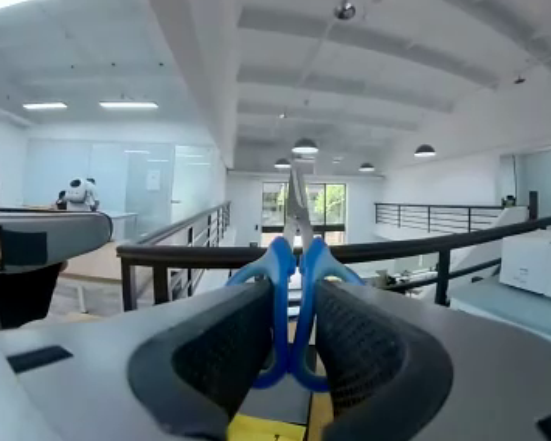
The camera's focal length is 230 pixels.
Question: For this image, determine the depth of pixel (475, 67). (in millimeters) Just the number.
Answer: 2841

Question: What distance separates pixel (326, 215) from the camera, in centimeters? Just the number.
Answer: 727.7

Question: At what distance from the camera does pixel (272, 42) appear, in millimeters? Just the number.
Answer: 2999

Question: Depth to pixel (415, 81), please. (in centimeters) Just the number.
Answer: 371.2

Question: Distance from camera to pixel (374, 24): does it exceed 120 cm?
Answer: Yes

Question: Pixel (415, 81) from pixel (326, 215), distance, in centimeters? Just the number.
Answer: 458.4

